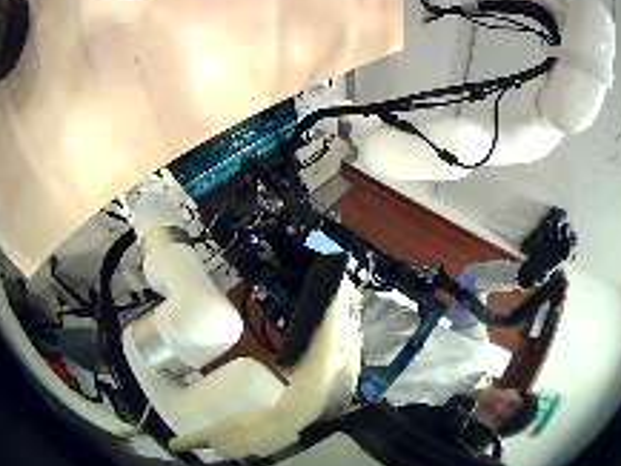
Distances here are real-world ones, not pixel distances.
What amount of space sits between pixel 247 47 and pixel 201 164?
0.260 meters

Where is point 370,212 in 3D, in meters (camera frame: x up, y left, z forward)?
(0.144, -0.476, 1.725)

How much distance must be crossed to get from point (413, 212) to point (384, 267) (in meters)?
0.986

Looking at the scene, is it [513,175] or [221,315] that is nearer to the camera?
[221,315]

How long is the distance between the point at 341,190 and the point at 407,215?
0.612 metres

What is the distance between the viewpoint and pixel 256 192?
611mm

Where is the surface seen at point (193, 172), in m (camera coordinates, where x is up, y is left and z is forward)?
(0.108, 0.254, 0.432)

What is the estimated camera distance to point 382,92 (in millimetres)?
1164

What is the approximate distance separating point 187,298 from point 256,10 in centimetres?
44.5

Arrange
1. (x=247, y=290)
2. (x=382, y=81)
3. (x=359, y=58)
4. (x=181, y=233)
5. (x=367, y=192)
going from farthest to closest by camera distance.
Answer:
(x=367, y=192)
(x=382, y=81)
(x=247, y=290)
(x=359, y=58)
(x=181, y=233)

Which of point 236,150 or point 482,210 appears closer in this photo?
point 236,150

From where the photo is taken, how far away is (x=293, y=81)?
37.2 centimetres

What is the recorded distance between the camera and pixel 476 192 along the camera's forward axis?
3.772 ft

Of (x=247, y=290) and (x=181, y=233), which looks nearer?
(x=181, y=233)

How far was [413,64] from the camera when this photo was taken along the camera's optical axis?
33.14 inches

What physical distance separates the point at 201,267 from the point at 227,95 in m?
0.285

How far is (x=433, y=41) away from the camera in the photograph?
0.658 m

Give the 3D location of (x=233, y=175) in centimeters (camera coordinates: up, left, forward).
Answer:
(12.6, 18.8, 50.5)

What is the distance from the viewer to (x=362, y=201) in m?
1.802

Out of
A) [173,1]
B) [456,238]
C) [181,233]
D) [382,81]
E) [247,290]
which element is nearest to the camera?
[173,1]

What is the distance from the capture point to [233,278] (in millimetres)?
1764

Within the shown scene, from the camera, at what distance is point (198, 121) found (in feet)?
1.054

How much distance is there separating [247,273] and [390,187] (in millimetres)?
1326
